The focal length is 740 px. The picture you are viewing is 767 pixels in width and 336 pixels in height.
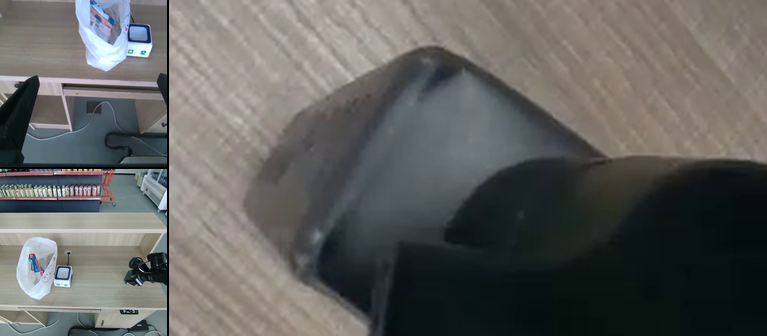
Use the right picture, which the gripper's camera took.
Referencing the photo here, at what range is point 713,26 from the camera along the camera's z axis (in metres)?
0.224

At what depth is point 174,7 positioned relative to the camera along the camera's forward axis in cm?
16.8

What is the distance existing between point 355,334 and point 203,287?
0.040m

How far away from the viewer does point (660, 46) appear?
0.712ft

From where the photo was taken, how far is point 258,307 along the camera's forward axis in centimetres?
17.4

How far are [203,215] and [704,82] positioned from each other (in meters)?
0.144

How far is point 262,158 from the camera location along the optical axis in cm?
17.5

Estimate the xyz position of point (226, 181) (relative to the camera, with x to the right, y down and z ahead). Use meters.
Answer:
(-0.058, 0.003, 0.172)

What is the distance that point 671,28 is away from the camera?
219mm

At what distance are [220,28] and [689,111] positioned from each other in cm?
13.1

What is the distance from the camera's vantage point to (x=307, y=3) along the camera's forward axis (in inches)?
7.10

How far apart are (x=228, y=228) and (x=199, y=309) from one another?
0.021m

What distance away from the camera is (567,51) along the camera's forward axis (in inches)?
8.13

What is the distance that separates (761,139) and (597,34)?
6.1 centimetres

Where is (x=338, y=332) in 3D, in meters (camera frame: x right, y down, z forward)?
(-0.032, 0.042, 0.181)

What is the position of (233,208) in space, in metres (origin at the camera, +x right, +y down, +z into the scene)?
(-0.056, 0.010, 0.172)

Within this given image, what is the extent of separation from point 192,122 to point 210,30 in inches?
0.88

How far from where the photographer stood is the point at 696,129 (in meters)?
0.221
